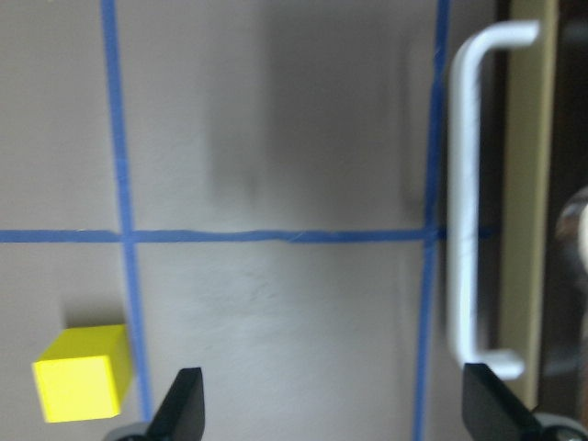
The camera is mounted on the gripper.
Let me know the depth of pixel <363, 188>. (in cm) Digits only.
34.3
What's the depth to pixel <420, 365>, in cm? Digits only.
38.4
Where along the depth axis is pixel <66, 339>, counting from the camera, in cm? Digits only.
33.4
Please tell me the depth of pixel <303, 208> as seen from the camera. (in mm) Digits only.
343
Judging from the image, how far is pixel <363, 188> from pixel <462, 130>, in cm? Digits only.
8.6
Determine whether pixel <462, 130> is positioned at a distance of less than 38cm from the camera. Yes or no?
Yes.
